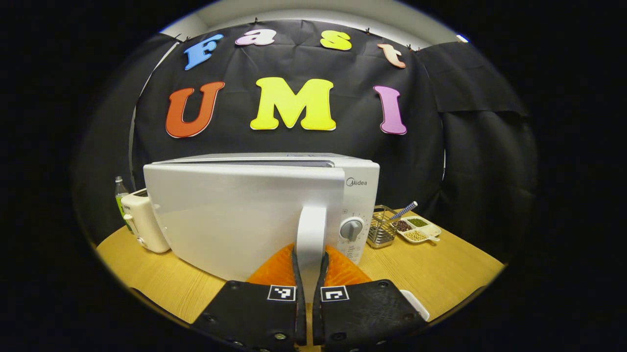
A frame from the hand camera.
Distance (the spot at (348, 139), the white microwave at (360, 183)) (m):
0.428
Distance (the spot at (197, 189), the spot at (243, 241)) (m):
0.076
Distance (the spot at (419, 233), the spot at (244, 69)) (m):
0.965
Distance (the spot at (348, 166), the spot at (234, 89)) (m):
0.614
